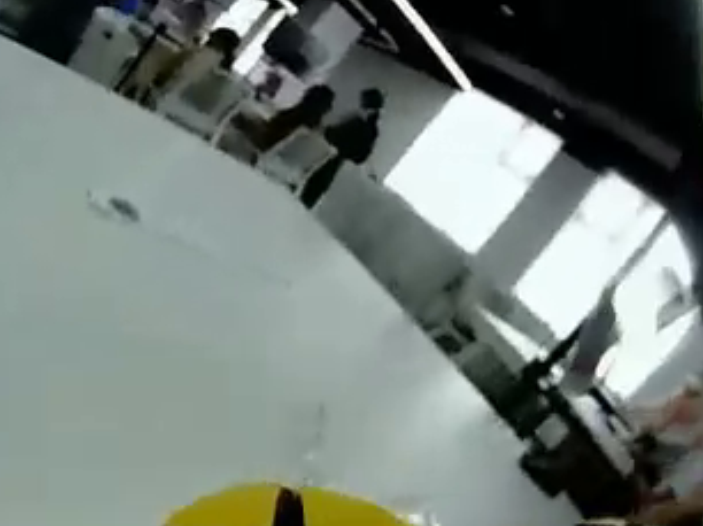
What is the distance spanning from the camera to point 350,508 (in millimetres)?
97

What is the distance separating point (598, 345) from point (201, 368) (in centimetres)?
96.1

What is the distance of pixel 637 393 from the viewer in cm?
373.8

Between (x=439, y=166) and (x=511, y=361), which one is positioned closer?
(x=511, y=361)

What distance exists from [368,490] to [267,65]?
148.29 inches

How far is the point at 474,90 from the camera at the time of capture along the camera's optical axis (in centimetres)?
557.8

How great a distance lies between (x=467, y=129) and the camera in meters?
5.54

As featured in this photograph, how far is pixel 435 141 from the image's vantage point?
18.768ft

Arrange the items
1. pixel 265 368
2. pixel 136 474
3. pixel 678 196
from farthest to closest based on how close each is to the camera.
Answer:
pixel 678 196 > pixel 265 368 > pixel 136 474

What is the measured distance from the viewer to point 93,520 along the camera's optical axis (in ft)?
0.58

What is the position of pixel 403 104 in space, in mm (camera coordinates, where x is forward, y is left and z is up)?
(6045, -699, 2031)

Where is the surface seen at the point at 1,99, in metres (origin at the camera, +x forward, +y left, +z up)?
(0.459, 0.424, 0.204)

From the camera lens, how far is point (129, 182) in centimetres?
55.3

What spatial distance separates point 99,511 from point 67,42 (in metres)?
2.69

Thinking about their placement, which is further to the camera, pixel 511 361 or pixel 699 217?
pixel 511 361

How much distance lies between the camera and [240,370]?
0.39 metres

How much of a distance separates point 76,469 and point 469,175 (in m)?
5.51

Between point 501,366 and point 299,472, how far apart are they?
6.786 feet

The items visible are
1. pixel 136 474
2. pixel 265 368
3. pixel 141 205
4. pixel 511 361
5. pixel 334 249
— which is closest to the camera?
pixel 136 474

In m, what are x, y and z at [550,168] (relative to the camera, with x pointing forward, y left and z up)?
(4.946, -2.189, 1.007)

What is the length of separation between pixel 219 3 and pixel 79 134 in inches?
117.95

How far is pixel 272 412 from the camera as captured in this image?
369 mm

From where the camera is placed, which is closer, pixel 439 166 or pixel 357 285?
pixel 357 285
